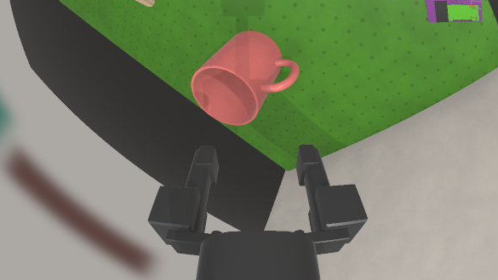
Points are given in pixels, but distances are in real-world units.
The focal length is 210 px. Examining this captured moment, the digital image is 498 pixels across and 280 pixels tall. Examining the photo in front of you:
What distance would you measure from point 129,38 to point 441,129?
23.16 inches

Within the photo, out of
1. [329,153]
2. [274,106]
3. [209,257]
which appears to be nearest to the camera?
[209,257]

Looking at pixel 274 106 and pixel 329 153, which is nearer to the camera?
pixel 274 106

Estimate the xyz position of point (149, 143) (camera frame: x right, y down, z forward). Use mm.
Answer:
(-1368, 51, 2639)

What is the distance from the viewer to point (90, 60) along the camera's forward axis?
169.2 cm

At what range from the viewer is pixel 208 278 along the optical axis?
0.063 metres

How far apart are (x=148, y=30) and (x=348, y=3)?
348 millimetres

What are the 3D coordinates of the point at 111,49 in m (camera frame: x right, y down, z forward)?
(-1.222, -0.789, 1.447)

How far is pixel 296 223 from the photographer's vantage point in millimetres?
365

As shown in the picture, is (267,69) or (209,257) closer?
(209,257)

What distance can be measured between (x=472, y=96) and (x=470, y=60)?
0.163 feet

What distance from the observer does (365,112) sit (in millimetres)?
300

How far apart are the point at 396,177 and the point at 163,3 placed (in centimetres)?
44.9

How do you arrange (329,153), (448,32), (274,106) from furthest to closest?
(329,153) > (274,106) > (448,32)

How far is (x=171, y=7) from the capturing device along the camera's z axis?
27.9 centimetres

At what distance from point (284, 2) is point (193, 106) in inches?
58.28

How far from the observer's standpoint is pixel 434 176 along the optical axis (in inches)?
7.07

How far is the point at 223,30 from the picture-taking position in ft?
0.944

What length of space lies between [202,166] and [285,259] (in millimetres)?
78

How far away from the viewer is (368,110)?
0.295 m

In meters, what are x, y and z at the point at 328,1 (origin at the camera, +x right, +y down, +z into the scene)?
(0.095, -0.167, 0.200)

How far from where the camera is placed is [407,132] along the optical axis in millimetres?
255
